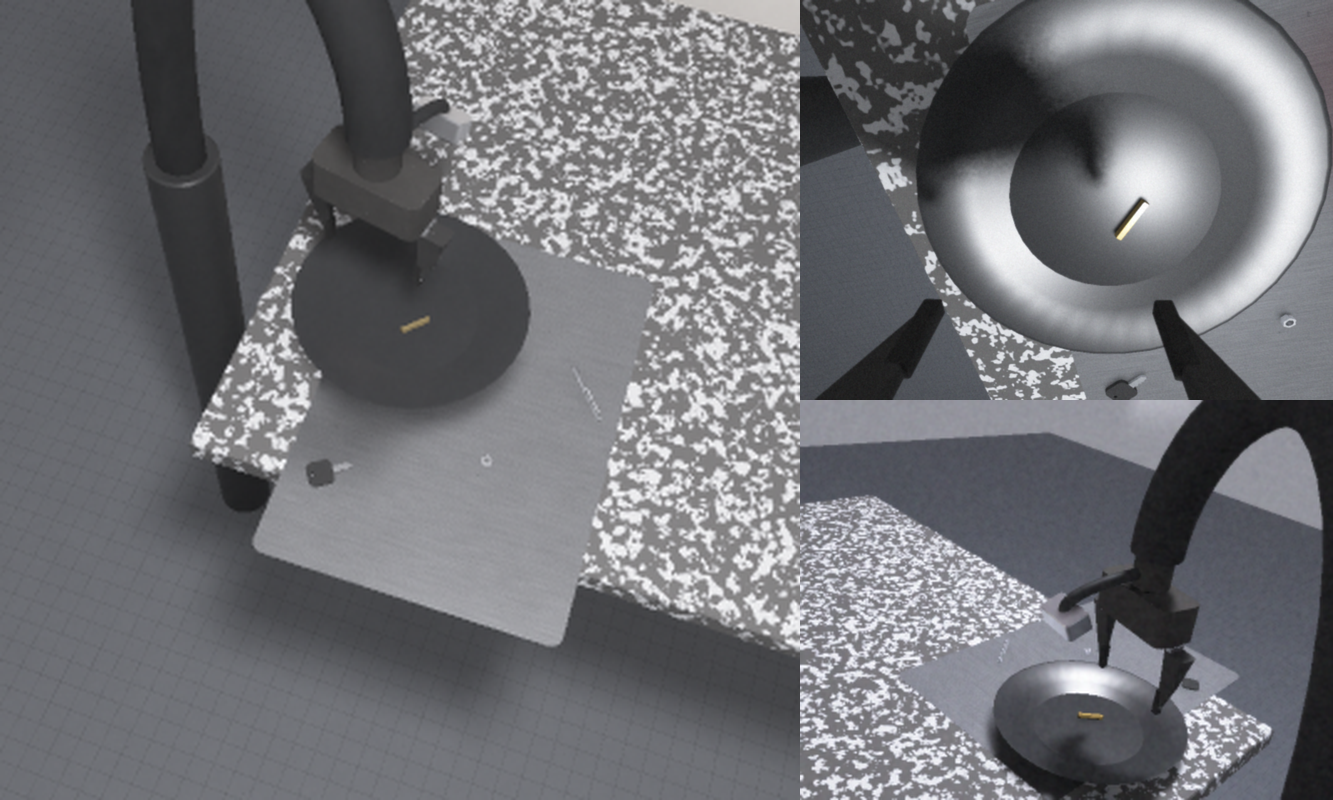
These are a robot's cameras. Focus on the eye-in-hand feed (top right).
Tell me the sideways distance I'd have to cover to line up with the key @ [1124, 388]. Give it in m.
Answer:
right: 0.066m
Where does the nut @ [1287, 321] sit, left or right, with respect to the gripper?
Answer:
right
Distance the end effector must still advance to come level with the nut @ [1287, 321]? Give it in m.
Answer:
0.089m
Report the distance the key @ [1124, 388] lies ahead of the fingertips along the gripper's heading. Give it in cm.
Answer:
8.8cm
